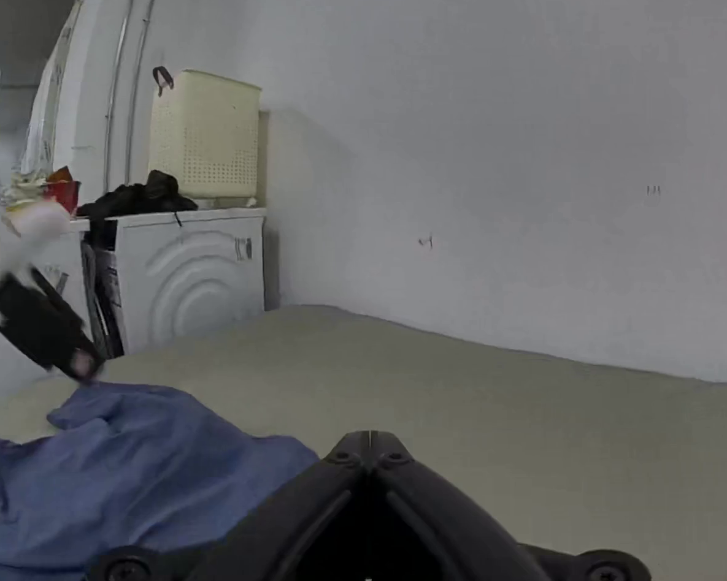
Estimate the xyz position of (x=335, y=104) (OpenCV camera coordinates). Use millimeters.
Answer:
(-102, -660, 1122)

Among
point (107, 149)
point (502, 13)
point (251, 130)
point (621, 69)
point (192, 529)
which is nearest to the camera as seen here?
point (192, 529)

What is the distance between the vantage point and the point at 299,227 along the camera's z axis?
130.8 cm

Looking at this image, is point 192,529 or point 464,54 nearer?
point 192,529

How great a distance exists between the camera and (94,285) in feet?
2.59

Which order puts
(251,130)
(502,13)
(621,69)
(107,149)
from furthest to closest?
1. (107,149)
2. (251,130)
3. (502,13)
4. (621,69)

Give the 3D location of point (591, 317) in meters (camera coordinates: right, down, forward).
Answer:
(0.607, 0.075, 0.802)

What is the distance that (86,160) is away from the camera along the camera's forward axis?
127.1cm

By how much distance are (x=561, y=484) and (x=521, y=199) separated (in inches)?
28.44

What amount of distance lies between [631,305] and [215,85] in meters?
1.48

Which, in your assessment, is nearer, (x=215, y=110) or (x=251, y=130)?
(x=215, y=110)

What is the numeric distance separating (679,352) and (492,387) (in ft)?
1.89

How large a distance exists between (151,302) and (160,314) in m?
0.05

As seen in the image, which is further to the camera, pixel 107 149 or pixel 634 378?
pixel 107 149

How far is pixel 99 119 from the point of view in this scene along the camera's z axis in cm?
126.3

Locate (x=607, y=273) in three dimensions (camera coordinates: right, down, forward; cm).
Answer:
(63.4, -4.2, 76.1)

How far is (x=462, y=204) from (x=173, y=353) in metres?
0.87

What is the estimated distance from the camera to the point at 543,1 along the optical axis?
0.68 metres

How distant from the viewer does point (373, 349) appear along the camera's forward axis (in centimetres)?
87.5

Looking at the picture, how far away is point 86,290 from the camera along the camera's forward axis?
2.463 feet

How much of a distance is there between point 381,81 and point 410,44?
0.16m

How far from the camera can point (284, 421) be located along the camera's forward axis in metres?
0.54

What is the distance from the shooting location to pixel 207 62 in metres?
1.48
